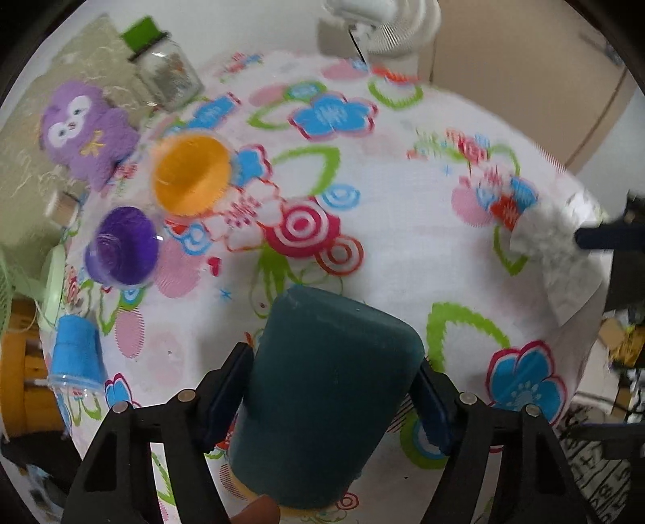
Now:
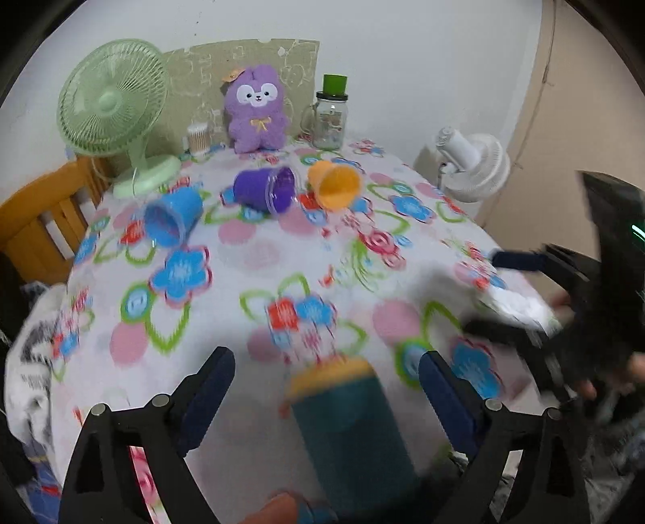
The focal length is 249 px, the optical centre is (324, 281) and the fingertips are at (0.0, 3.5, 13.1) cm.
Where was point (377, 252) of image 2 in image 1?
[306, 253]
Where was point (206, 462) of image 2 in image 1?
out of view
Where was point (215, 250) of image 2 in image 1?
[128, 373]
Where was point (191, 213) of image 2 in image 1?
[82, 334]
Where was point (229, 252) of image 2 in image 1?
[139, 369]
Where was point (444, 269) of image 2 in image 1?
[436, 215]
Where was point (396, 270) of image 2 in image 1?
[352, 277]
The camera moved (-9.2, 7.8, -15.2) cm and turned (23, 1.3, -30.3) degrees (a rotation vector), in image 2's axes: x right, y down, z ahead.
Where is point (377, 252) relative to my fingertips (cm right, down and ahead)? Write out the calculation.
Match in image 1: (306, 253)
Lens distortion: small
Without the rotation = (306, 253) rotated by (-23, -1.3, 30.3) degrees = (290, 343)
Disparity in y = 343 − 252 = 91 px
Pixels from centre = 343 − 281 = 62 px
Depth = (focal length × move down − pixels from centre × move ahead) / disparity = (249 × 7.8 − 62 × (-15.2)) / 91 = (1942.2 − (-942.4)) / 91 = 2884.6 / 91 = 31.7 cm
Right of the camera ≈ 6.9 cm
Down from the camera ≈ -3.8 cm
Offset = (right, down, depth) − fingertips = (6.9, -3.8, 31.7) − (0.0, 3.5, 13.1) = (6.9, -7.3, 18.6) cm
Between the fingers? no
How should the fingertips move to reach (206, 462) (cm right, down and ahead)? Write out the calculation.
Match in image 1: out of view, so can't triangulate
Depth by eye ≈ 14.6 cm
Right of the camera ≈ -9.8 cm
Down from the camera ≈ 14.9 cm
Offset = (right, down, depth) − fingertips = (-9.8, 14.9, 14.6) − (0.0, 3.5, 13.1) = (-9.8, 11.4, 1.5) cm
Between the fingers? no
